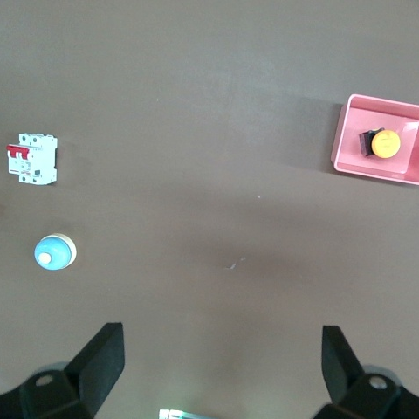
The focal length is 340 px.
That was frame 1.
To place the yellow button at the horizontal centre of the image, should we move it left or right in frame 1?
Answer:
left
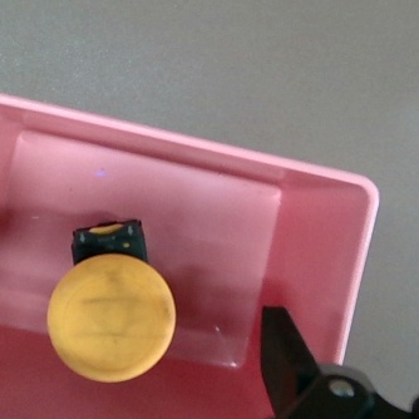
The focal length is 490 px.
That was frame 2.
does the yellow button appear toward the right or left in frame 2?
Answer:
left
